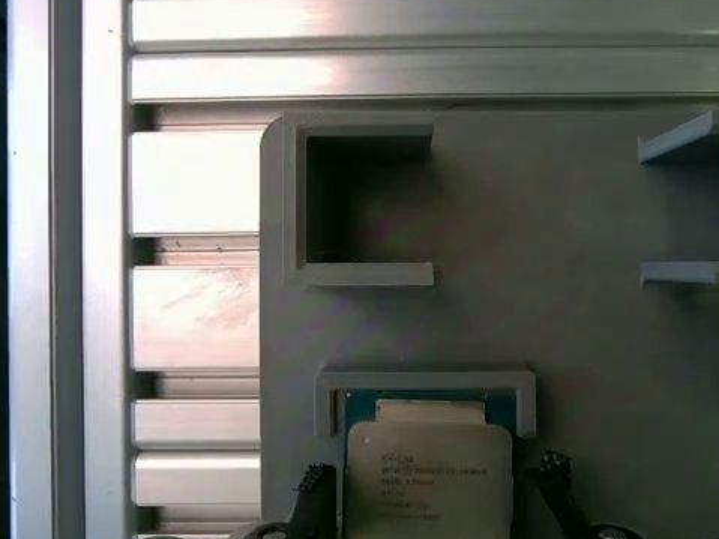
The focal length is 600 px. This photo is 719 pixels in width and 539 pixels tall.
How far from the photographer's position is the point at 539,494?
0.131 meters

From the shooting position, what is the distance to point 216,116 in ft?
0.593

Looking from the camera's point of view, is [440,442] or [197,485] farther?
[197,485]

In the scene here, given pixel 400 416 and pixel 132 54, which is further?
pixel 132 54

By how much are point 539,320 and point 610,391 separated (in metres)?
0.028

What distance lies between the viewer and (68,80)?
0.594ft

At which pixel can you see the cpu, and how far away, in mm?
[427, 500], 153 mm

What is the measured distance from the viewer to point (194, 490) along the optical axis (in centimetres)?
18.1

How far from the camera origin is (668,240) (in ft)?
0.532

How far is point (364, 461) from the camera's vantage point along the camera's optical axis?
0.505ft

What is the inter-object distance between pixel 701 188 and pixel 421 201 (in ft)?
0.261

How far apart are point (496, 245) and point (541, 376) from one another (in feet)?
0.128

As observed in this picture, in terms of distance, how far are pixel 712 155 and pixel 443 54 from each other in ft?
0.258

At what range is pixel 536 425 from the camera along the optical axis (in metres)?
0.154

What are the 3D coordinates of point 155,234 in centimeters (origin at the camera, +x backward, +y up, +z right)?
(-18.0, 1.0, -6.1)

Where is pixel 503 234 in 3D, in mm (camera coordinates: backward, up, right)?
(-166, 10, 41)

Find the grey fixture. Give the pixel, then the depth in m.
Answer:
(622, 379), 0.164 m

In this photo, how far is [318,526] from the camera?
0.122m
